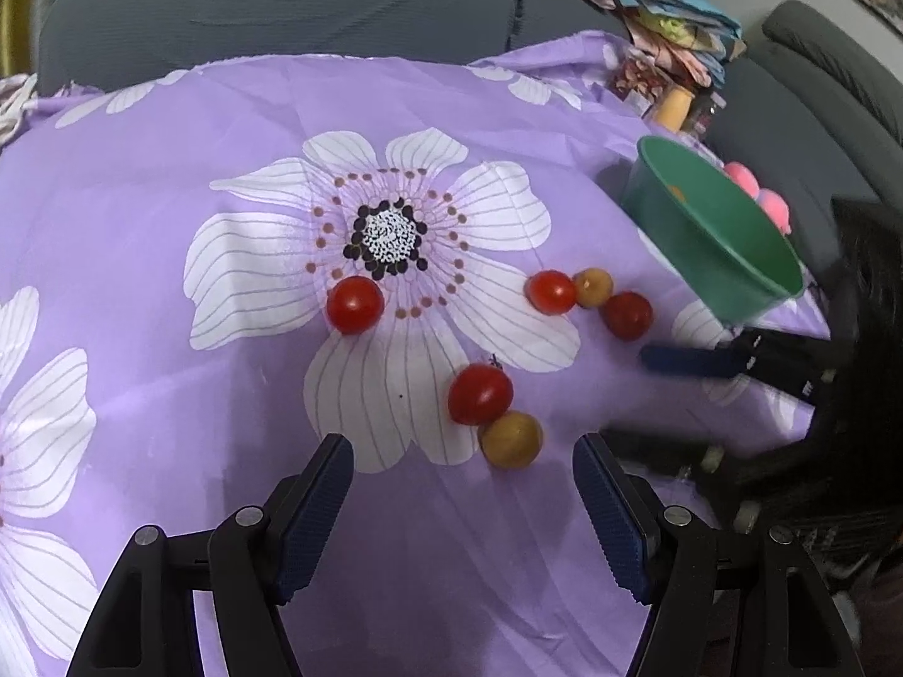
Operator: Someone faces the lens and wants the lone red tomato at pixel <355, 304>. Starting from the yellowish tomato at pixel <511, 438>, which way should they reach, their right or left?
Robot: right
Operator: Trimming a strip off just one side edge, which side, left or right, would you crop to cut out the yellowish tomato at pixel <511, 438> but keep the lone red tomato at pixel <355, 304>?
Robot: right
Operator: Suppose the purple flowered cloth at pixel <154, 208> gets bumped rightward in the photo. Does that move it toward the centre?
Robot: yes
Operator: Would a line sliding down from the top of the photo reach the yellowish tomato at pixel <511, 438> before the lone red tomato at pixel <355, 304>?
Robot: no
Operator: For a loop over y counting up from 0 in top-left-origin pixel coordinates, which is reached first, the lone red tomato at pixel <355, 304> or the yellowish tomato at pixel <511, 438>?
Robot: the lone red tomato
